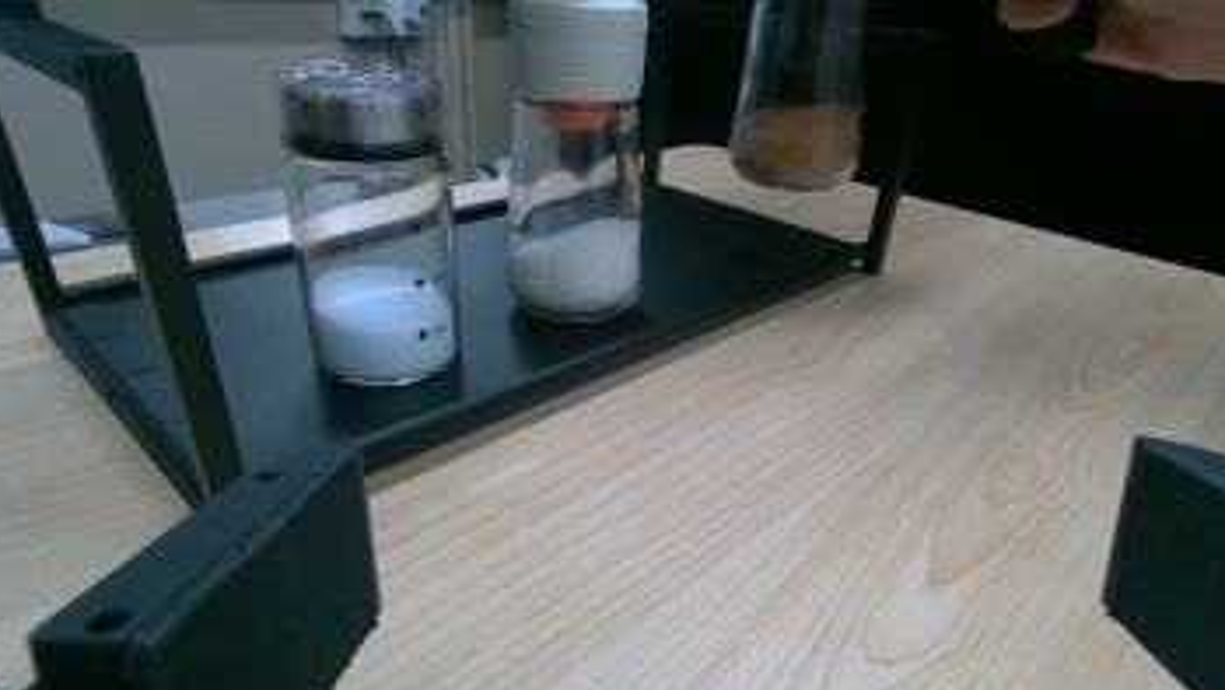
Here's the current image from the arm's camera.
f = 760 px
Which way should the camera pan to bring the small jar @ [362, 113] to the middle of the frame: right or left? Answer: left
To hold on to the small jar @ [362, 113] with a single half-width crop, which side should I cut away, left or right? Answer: right
